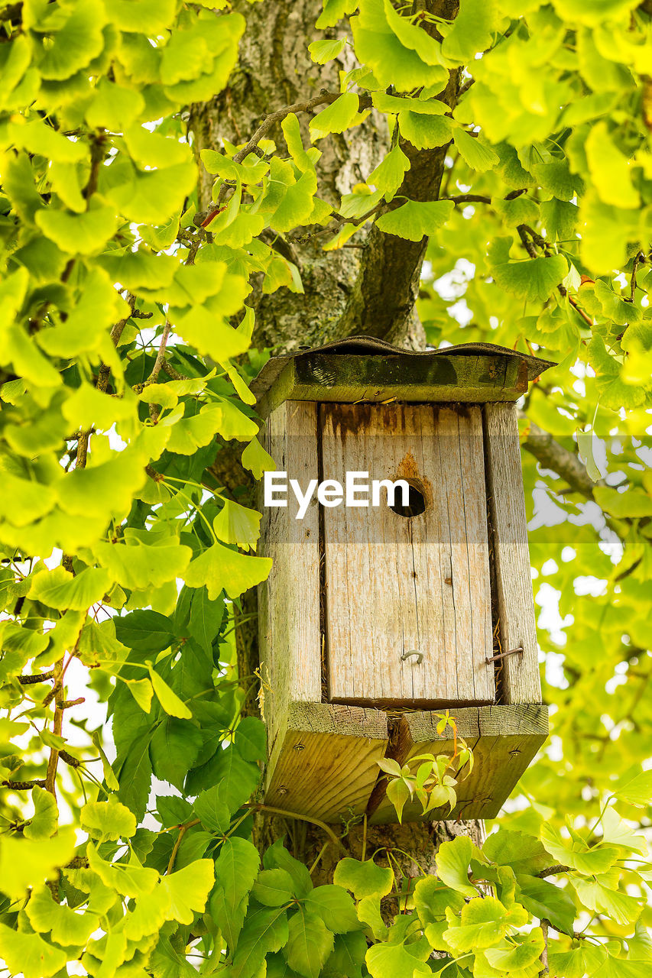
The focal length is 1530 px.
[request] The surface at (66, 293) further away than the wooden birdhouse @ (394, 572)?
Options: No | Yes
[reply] No
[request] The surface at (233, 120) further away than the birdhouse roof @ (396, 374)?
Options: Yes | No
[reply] Yes
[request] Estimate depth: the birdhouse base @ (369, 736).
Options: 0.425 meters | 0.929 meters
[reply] 0.929 meters
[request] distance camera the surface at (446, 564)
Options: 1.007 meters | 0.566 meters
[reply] 1.007 meters
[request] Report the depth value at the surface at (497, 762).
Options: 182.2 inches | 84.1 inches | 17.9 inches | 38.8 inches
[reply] 38.8 inches
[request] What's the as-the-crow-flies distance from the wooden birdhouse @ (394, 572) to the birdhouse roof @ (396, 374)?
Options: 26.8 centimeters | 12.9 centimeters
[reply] 12.9 centimeters
